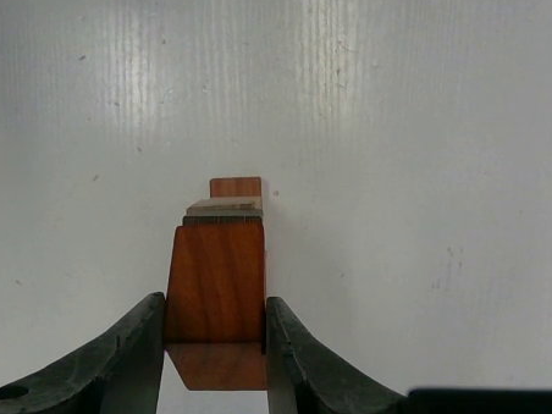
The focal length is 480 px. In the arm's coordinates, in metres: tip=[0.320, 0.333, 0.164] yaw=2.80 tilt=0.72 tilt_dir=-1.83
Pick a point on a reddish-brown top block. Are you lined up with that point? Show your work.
Reddish-brown top block: pixel (217, 276)
Going straight down, the gripper lands at: (215, 306)
Offset right in the image ≈ 0.000 m
Offset up in the image ≈ 0.008 m
Image right, in the arm's axes = (cos(yaw), sin(yaw)) = (cos(2.80), sin(2.80)) = (-0.942, 0.335)
Image up, in the arm's axes = (-sin(yaw), cos(yaw)) = (-0.335, -0.942)
Move = offset right · image right + offset up · image up = 0.000 · (-0.942, 0.335) + 0.008 · (-0.335, -0.942) = (-0.003, -0.008) m
Goal = tip + move = (0.320, 0.333) + (-0.003, -0.008) = (0.317, 0.325) m
Distance to move = √((-0.003)² + (-0.008)²) = 0.009 m
Lined up (within 0.02 m)? 0.009 < 0.02, so yes
